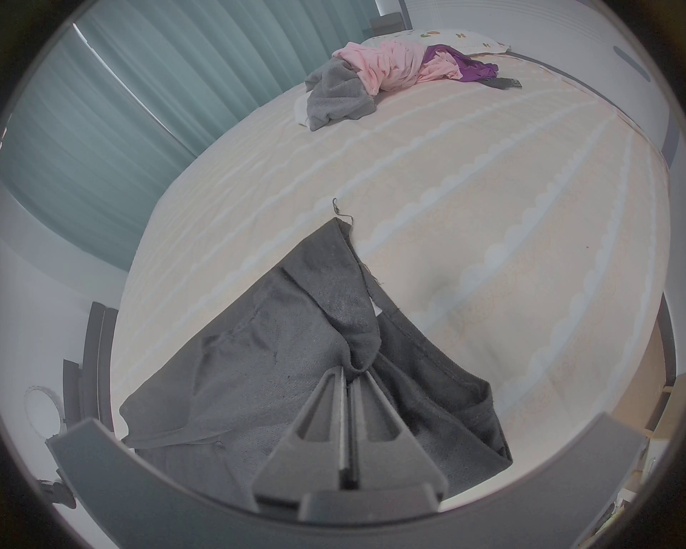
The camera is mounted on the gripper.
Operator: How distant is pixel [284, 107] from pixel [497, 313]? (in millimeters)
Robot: Roughly 787 mm in a straight line.
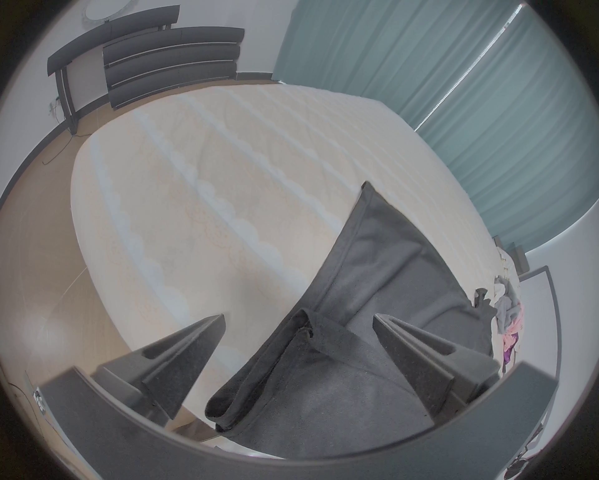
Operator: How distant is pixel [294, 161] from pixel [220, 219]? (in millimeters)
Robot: Roughly 126 mm in a straight line.
